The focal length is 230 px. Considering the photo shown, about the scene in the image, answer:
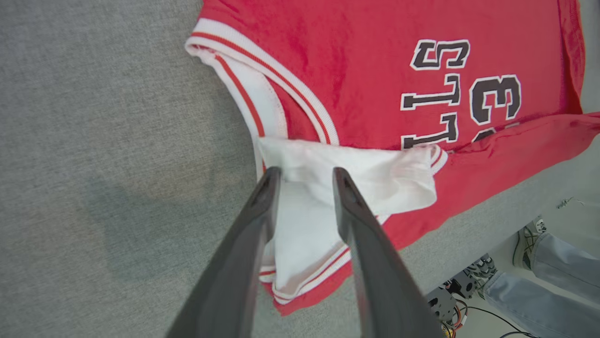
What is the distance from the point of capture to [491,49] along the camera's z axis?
20.2 cm

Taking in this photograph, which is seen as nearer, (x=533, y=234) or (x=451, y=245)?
(x=451, y=245)

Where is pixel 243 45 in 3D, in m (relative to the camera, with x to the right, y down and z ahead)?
(-0.029, -0.061, 0.120)

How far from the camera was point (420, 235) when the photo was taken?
0.20 m

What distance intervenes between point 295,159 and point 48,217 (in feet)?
0.45

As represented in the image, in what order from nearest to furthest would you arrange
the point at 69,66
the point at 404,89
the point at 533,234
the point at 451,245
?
the point at 69,66 < the point at 404,89 < the point at 451,245 < the point at 533,234

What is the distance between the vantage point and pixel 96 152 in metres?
0.12

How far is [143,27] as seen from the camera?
0.394 feet

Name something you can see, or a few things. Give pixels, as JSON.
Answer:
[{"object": "white sleeve", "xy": [356, 173]}]

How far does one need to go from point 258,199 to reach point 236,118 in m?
0.07

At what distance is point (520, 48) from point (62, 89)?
0.37m

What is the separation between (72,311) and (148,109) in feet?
0.42

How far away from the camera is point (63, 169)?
0.12 m

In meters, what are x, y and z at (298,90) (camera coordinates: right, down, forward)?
(0.000, -0.043, 0.138)

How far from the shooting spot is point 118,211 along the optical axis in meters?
0.13

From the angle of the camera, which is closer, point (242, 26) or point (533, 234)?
point (242, 26)

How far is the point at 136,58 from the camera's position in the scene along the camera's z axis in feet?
0.40

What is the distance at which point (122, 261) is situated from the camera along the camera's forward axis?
13.2cm
